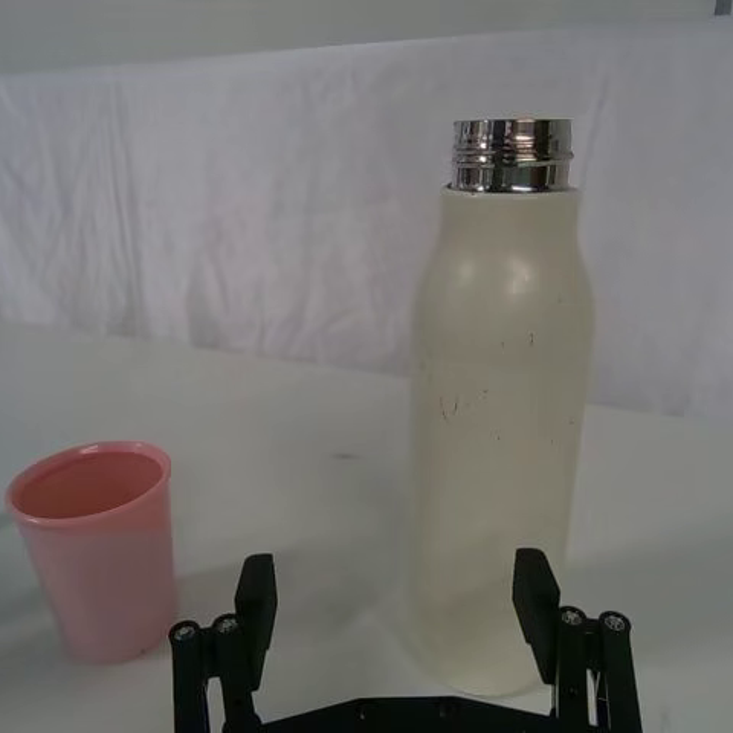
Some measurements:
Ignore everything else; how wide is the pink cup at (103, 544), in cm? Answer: 5.9 cm.
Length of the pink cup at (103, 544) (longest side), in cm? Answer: 9.9 cm.
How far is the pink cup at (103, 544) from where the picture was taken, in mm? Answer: 243 mm.
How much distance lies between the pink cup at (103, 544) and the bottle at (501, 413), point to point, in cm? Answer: 16.7 cm.
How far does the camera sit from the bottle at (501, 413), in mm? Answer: 210 mm.
